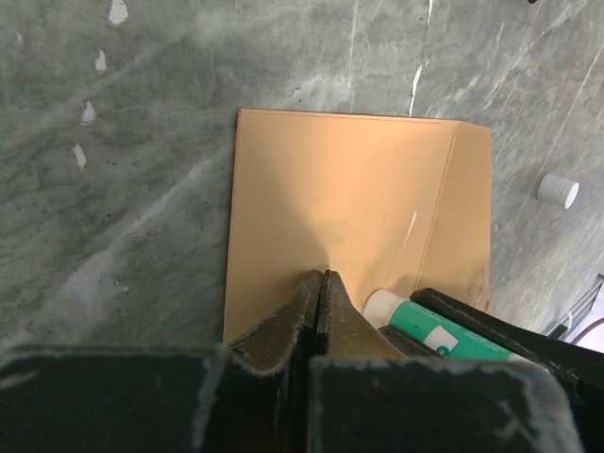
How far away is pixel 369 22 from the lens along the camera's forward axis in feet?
0.40

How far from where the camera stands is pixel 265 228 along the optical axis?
5.02 inches

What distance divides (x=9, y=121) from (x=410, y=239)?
0.15 metres

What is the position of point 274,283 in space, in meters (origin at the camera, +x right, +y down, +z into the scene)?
(-0.009, 0.019, 0.139)

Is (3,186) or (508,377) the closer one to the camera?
(508,377)

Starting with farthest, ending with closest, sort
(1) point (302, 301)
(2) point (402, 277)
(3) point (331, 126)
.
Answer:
(2) point (402, 277)
(3) point (331, 126)
(1) point (302, 301)

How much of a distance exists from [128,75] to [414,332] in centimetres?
13.4

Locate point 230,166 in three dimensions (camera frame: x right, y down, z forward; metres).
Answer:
(-0.019, -0.016, 0.112)

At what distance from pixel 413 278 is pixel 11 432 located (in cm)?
18.2

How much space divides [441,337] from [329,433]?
0.14 meters

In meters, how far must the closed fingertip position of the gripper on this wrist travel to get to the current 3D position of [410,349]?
0.05

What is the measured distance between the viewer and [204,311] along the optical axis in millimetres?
127

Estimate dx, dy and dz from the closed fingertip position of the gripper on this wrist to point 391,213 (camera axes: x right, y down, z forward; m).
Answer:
(0.029, -0.024, 0.017)

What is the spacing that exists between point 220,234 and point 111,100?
0.148 ft

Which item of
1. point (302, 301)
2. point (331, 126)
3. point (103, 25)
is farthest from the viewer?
point (331, 126)

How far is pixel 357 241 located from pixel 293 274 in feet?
0.10

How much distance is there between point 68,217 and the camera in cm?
9.2

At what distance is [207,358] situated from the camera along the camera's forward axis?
3.5 centimetres

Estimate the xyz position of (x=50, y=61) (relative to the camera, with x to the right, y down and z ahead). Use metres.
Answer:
(-0.046, -0.031, 0.080)

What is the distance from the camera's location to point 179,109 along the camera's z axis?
0.10 metres

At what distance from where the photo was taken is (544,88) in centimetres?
21.7

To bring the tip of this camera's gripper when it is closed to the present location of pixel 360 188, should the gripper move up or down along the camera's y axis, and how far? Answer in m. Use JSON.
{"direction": "up", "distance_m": 0.032}

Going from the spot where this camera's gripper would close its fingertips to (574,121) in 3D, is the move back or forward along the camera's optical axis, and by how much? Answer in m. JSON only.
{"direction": "forward", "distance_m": 0.121}

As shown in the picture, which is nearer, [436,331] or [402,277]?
[436,331]

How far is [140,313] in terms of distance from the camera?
0.11 m

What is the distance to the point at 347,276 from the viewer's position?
16.3 centimetres

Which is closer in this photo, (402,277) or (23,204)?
(23,204)
